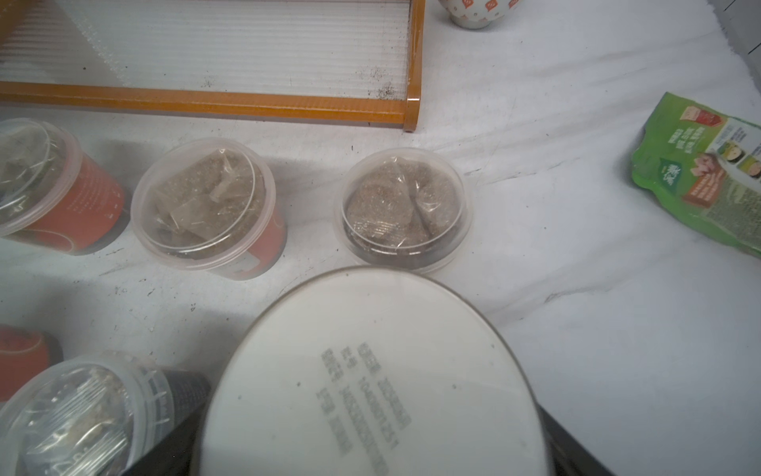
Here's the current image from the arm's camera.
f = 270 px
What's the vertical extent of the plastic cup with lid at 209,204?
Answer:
0.062 m.
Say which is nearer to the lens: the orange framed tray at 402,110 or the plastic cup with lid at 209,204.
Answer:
The plastic cup with lid.
